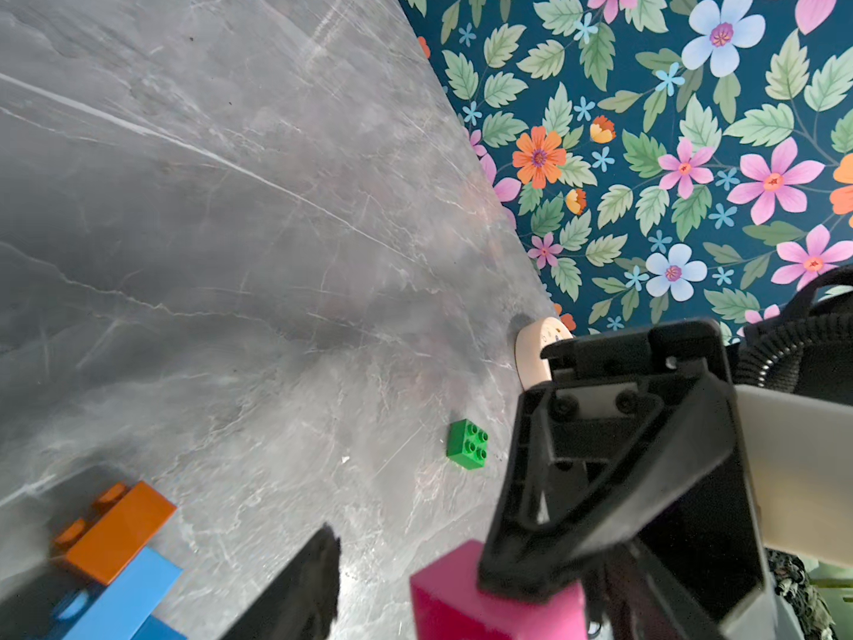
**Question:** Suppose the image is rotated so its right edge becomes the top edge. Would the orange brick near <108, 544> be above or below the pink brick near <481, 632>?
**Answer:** Below.

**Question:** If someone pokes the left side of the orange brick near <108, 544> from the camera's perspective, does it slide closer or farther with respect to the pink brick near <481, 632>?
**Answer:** Closer.

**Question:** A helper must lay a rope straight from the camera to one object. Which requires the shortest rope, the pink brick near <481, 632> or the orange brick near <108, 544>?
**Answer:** The pink brick.

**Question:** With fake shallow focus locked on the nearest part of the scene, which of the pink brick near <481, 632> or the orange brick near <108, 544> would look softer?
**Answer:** The orange brick.

